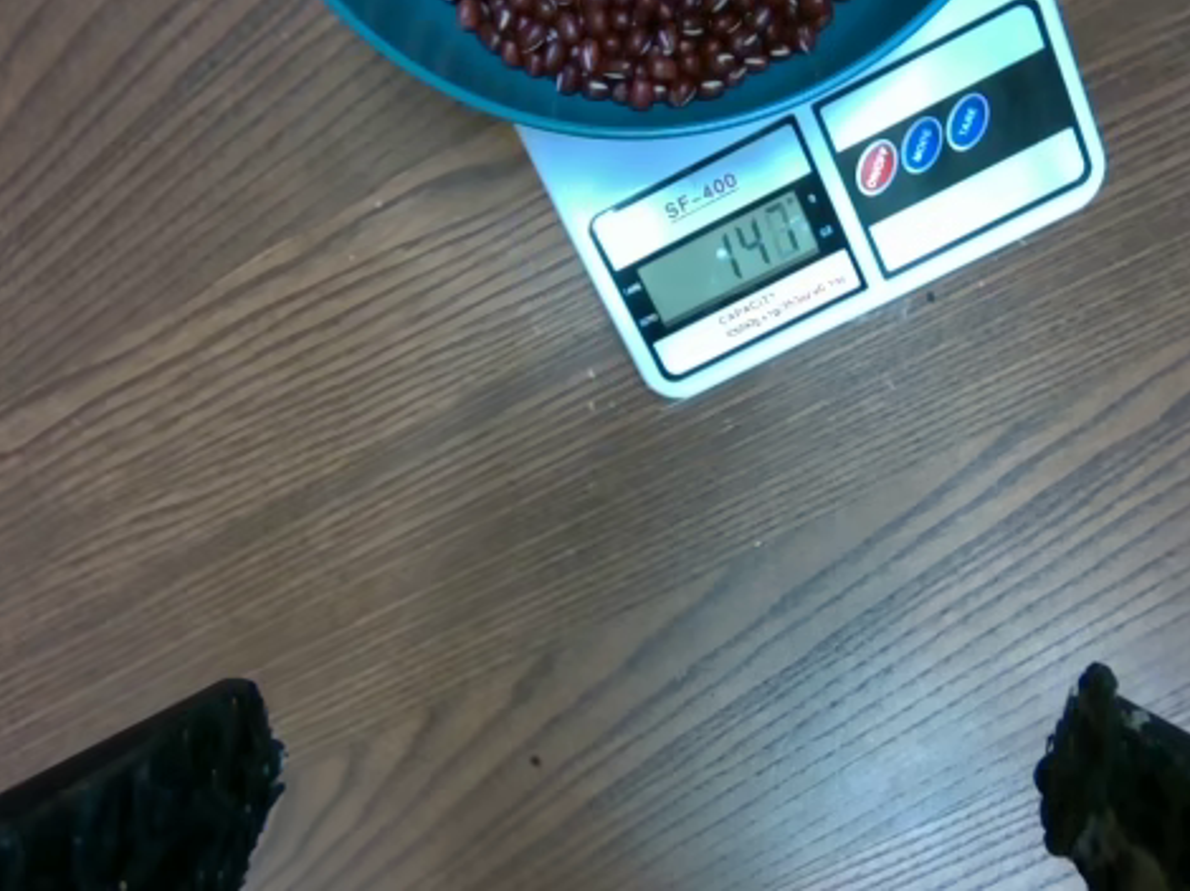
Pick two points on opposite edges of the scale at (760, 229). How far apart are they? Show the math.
Actual size ≈ 15.4 cm
Opposite edges: (589, 268), (1086, 103)
Size in the image = √((1086 − 589)² + (268 − 103)²) = 524 px
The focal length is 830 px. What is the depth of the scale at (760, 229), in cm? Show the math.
Distance from the camera = focal length × actual size / size in the image = 830 × 15.4 / 524 = 24.4 cm
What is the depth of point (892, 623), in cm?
28.7
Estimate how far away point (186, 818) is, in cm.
8.0
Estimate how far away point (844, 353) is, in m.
0.27
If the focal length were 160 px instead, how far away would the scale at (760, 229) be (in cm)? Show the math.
Distance from the camera = focal length × actual size / size in the image = 160 × 15.4 / 524 = 4.7 cm
